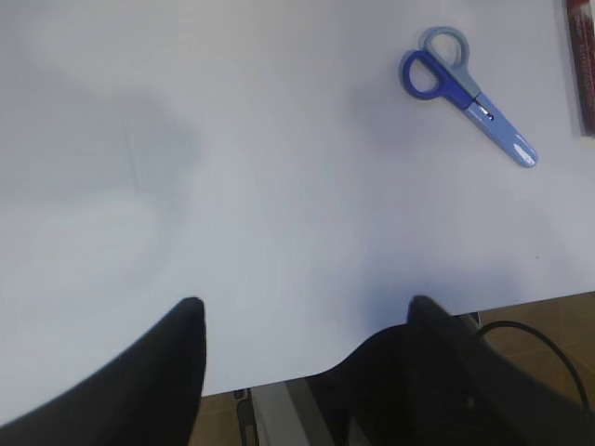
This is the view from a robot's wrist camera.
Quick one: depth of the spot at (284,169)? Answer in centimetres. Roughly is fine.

About 31 centimetres from the camera.

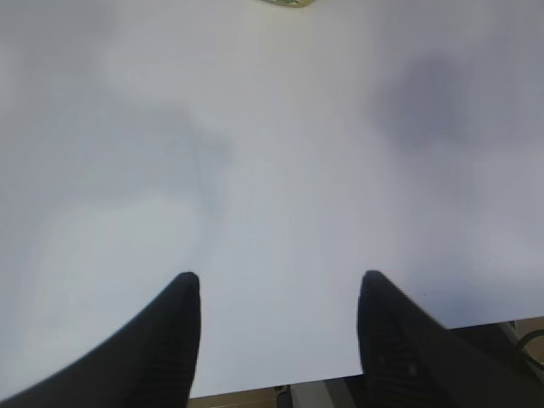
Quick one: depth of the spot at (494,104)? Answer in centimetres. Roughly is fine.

About 32 centimetres from the camera.

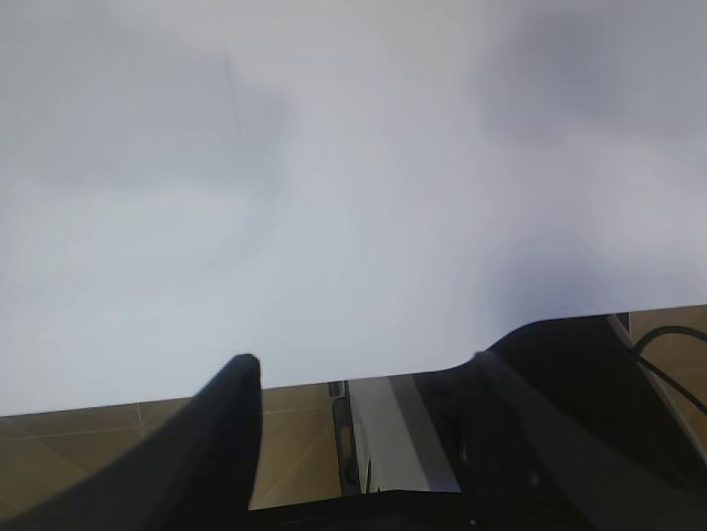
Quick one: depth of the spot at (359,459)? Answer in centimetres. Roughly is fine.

About 91 centimetres from the camera.

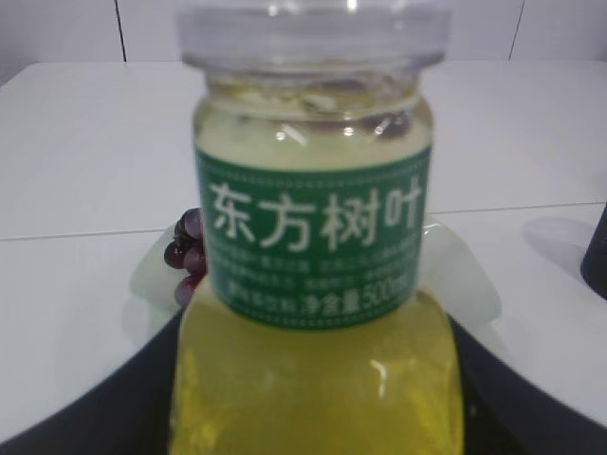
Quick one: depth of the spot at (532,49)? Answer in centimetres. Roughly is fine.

About 99 centimetres from the camera.

